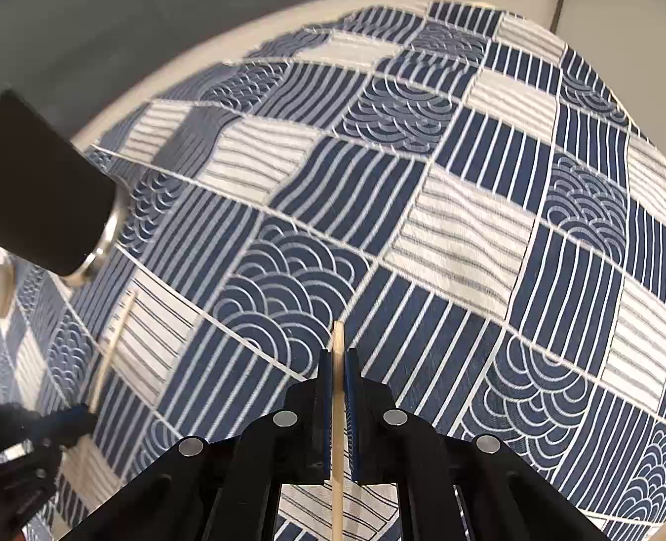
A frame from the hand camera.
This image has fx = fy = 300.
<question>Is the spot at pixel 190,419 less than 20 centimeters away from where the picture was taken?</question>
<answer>yep</answer>
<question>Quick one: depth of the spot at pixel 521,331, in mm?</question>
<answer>125 millimeters</answer>
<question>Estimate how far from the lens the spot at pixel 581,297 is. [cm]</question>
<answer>12.4 centimeters</answer>
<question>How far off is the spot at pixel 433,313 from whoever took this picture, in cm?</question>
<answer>13.7 centimeters</answer>
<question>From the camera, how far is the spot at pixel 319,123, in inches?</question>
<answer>7.7 inches</answer>
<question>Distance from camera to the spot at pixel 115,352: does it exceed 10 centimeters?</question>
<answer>yep</answer>
